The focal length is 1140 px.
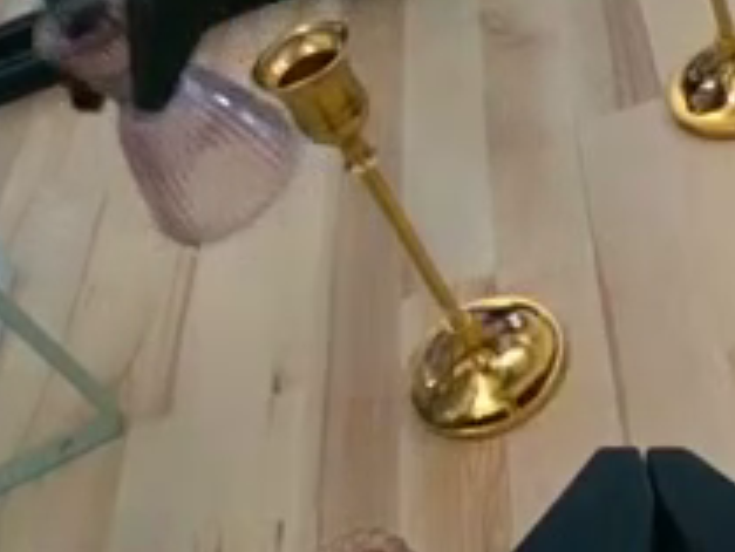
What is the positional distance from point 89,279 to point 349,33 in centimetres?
21.7

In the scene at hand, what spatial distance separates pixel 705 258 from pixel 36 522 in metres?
0.319

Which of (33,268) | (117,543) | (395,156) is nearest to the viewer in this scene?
(117,543)

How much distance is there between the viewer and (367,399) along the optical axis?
0.495 m

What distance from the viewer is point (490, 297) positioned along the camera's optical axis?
48.7cm

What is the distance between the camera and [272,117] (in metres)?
0.489

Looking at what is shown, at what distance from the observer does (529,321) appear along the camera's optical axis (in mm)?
468

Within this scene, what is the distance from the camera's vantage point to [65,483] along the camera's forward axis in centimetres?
54.5

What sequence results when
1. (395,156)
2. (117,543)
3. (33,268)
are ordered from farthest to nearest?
(33,268) → (395,156) → (117,543)

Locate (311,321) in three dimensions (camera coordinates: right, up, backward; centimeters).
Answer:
(-2.4, -2.2, -54.6)

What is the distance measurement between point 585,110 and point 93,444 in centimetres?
28.6

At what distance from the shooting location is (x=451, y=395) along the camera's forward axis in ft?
1.513

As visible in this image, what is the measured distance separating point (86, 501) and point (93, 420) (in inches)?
1.90

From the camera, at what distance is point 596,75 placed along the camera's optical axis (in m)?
0.580

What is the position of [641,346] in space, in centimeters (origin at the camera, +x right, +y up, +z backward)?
(11.0, -2.8, -44.6)

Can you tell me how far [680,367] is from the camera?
431 millimetres

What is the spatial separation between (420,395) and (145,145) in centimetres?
14.7

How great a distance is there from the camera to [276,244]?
1.968ft

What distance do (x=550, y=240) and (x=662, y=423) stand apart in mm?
122

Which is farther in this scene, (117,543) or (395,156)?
(395,156)

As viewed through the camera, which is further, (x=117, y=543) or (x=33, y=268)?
(x=33, y=268)

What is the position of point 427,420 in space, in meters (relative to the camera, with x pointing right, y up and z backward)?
(0.026, -0.059, -0.464)

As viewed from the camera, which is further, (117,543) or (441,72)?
(441,72)
